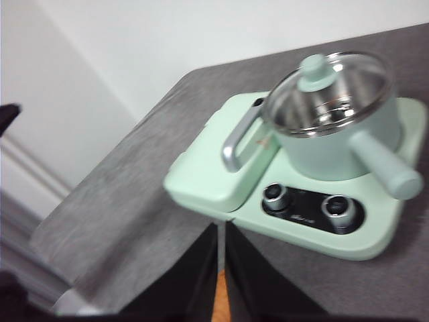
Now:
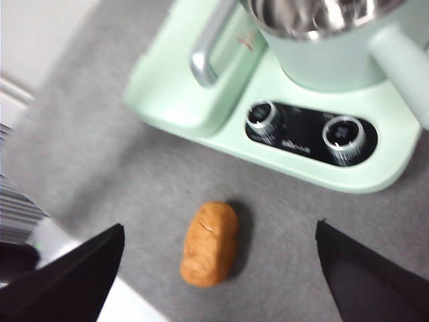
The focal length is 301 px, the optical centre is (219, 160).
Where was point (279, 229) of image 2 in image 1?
hidden
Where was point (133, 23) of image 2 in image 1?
[174, 133]
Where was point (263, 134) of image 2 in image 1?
[275, 209]
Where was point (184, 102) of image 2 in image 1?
[213, 183]
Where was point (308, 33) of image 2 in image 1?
[308, 132]
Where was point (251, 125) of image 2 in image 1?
[266, 201]
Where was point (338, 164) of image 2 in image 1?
[336, 232]
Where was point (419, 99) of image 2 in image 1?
[385, 174]
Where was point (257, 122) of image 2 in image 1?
[271, 199]
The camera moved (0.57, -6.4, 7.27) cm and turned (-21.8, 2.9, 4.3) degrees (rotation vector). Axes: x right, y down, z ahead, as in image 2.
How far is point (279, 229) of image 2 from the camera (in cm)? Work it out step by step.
In image 1: hidden, so can't triangulate
Depth by eye ≈ 33.0 cm
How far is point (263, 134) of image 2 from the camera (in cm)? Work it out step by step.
In image 1: (275, 209)
Lens distortion: small
With the camera's turn undone = (275, 209) rotated by (21.8, -2.9, -4.3) degrees = (259, 89)
Parallax in y = 89 − 134 = -45 px
Pixels from centre = 89 − 160 = -71 px
Depth = (focal length × move down − pixels from centre × move ahead) / parallax = (301 × (-6.4) − (-71) × 7.27) / (-45) = (-1926.4 − (-516.17)) / (-45) = -1410.23 / (-45) = 31.3 cm
